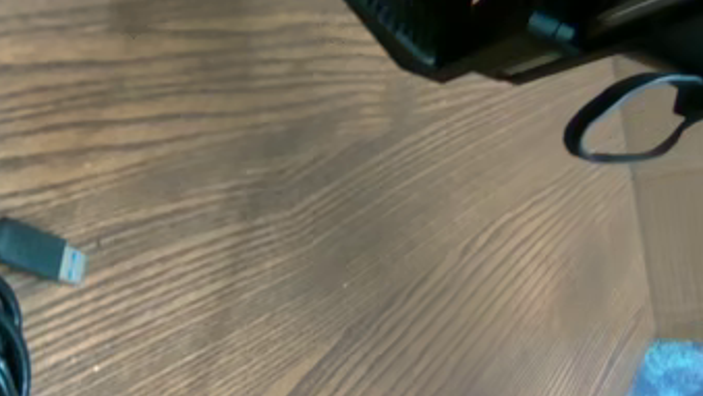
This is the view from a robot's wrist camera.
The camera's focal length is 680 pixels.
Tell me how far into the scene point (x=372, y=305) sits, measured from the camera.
Its depth is about 37.6 cm.

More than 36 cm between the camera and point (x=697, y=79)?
no

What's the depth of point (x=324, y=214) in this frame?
I'd estimate 34.8 cm.

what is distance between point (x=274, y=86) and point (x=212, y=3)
5.0 cm or so.

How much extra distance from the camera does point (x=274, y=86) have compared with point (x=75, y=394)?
by 10.8 cm

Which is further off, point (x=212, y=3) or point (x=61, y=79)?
I'd go with point (x=212, y=3).

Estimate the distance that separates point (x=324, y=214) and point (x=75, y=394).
Roughly 16.4 cm.

